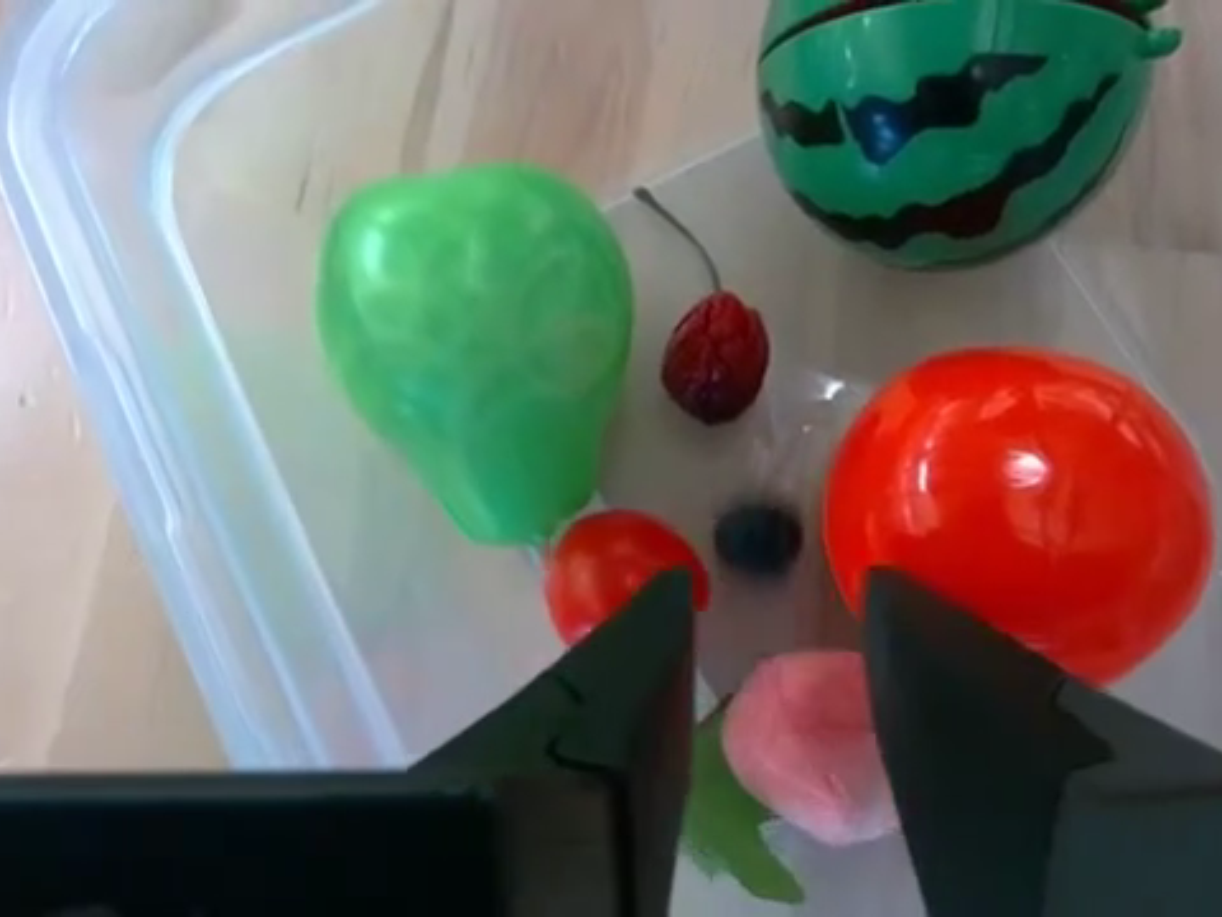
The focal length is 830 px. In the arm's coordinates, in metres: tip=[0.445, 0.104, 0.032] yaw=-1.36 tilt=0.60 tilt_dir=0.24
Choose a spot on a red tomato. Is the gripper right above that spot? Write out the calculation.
Red tomato: at (1017, 513)
Going straight down, the gripper lands at: (782, 627)
Error right in the image ≈ 0.029 m
Error up in the image ≈ 0.012 m
Image right, in the arm's axes = (cos(yaw), sin(yaw)) = (cos(-1.36), sin(-1.36)) = (0.209, -0.978)
Image up, in the arm's axes = (-sin(yaw), cos(yaw)) = (0.978, 0.209)
Move = error right × image right + error up × image up = 0.029 × (0.209, -0.978) + 0.012 × (0.978, 0.209) = (0.018, -0.026) m
New position = tip + move = (0.445, 0.104) + (0.018, -0.026) = (0.463, 0.078) m
Distance to move = √(0.018² + (-0.026)²) = 0.032 m
Lined up (within 0.02 m)? 0.032 ≥ 0.02, so no
